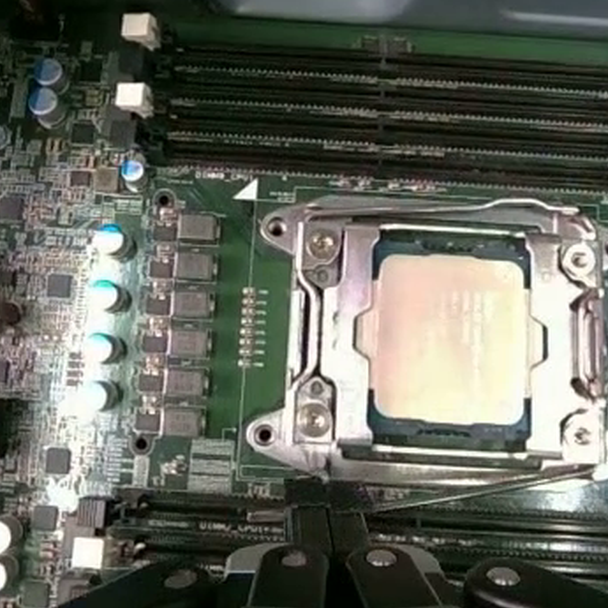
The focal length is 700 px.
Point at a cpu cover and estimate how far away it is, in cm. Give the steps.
Pixel: (328, 326)
Edge pixels: (287, 347), (605, 353)
Size in the image = √((605 - 287)² + (353 - 347)²) = 318 px
Physical size ≈ 8.4 cm
Depth = focal length · physical size / size in the image = 700 · 8.4 / 318 = 18.5 cm
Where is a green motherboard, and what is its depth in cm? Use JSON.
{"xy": [39, 126], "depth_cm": 20.0}
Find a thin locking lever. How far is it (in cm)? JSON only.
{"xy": [446, 208], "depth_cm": 19.0}
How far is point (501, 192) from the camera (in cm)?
19.7
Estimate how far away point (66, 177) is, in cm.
19.7
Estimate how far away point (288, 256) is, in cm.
19.3
